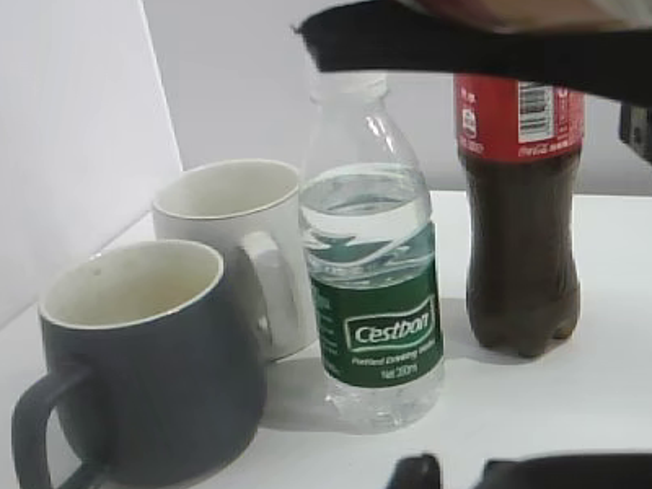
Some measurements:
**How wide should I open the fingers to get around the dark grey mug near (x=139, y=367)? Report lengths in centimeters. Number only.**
10.0

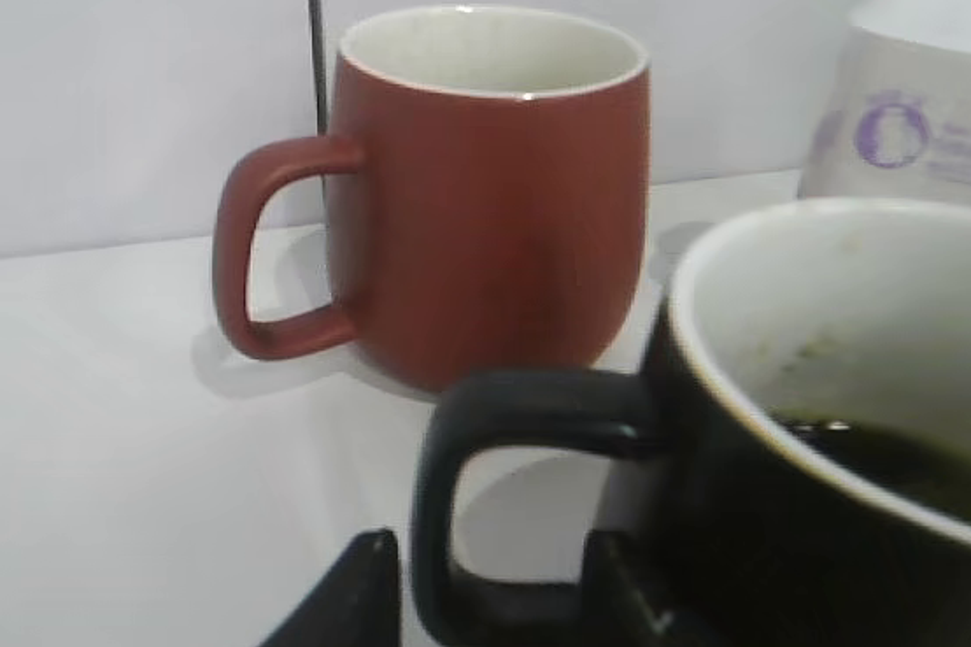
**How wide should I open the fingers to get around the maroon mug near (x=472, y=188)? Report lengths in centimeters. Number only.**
10.5

